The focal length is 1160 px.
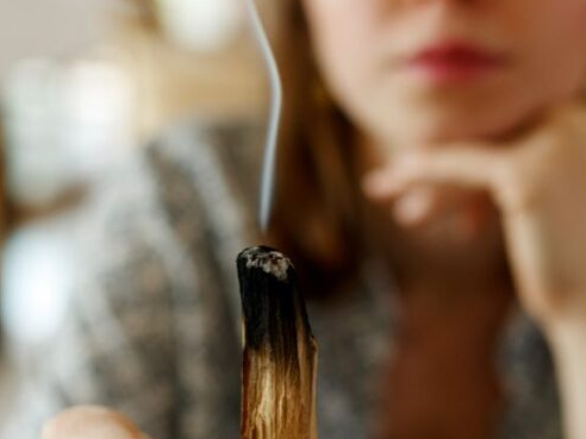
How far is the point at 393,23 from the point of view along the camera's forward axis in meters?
0.63

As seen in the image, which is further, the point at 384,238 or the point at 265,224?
the point at 384,238

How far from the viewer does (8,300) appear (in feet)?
6.52

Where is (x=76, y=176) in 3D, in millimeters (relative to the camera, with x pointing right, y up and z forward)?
(-433, 86, 2320)

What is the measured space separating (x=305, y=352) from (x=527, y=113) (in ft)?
1.55

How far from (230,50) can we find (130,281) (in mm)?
1908

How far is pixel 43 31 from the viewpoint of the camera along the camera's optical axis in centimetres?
159

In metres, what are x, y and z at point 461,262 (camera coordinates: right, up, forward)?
(0.14, -0.03, 0.94)

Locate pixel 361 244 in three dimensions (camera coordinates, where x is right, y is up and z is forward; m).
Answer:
(0.05, -0.02, 0.90)

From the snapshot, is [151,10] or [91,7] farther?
[91,7]

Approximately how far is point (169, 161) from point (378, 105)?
0.28 metres

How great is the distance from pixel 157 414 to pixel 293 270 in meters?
0.49

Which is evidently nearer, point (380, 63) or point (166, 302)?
point (380, 63)

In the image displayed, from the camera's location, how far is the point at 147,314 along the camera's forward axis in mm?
829

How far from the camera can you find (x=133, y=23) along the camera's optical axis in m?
2.48

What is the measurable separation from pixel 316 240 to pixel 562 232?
198mm

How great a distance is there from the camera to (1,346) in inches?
75.9

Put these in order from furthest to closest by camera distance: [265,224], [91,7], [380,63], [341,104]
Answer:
[91,7] → [341,104] → [380,63] → [265,224]

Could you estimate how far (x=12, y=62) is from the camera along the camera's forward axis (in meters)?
1.60

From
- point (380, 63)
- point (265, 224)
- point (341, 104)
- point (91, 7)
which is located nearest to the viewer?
point (265, 224)

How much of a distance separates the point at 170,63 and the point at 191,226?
1.83m

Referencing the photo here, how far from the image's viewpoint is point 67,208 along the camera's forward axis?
7.25ft

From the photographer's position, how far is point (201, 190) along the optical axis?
0.90 m
